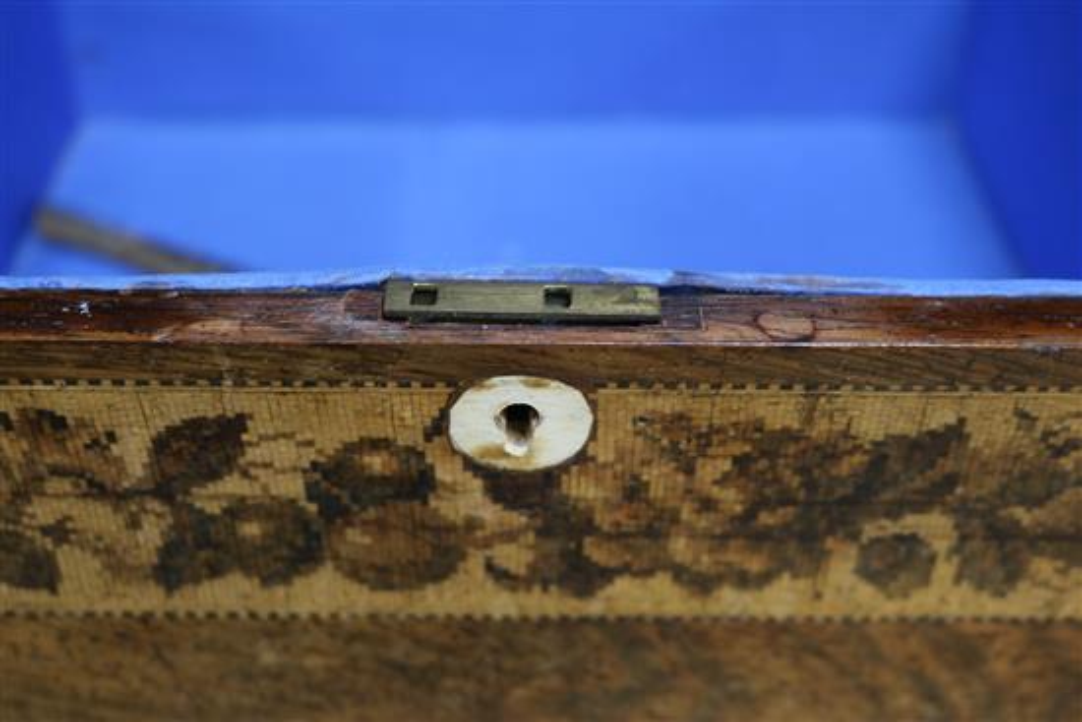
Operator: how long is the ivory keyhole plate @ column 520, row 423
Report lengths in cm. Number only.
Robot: 2.0
